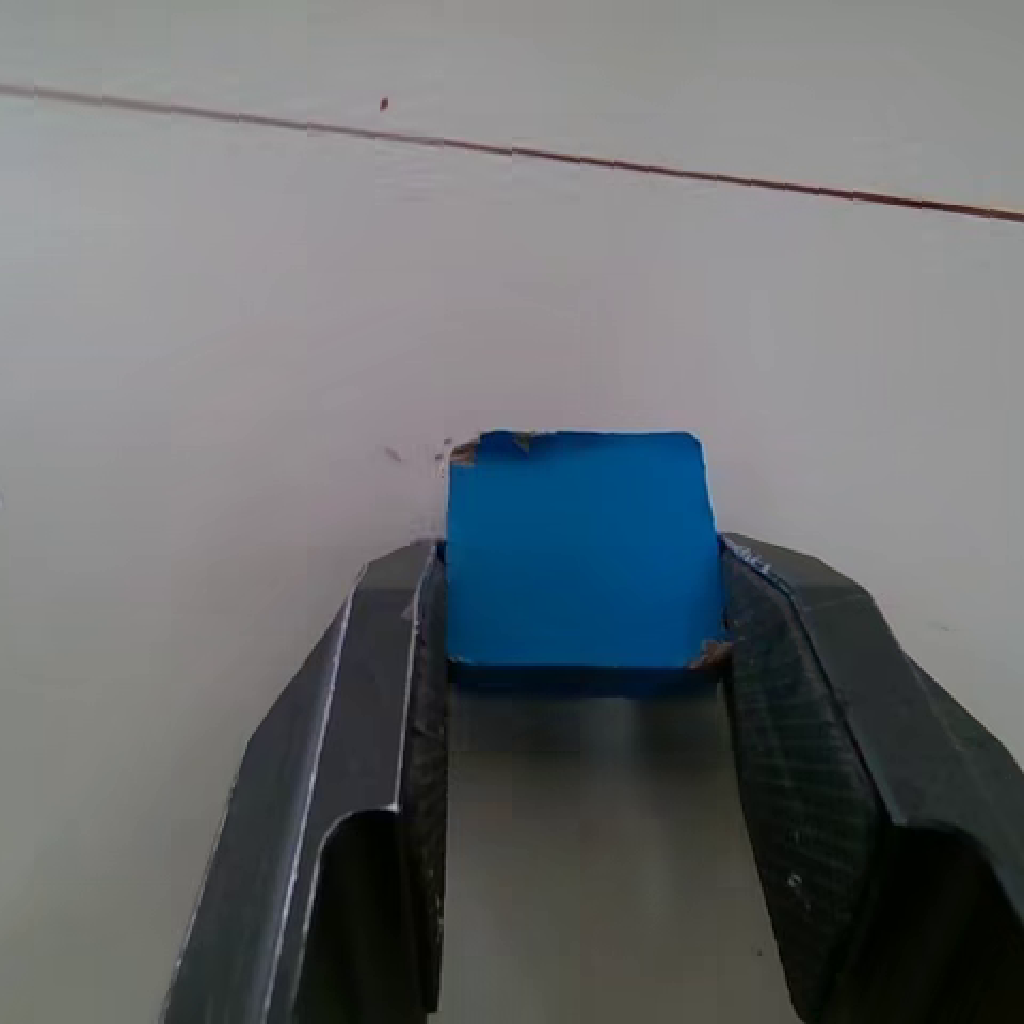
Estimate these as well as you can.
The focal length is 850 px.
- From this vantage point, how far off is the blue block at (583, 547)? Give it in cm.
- 9.6 cm
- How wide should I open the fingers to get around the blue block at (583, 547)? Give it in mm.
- 30 mm
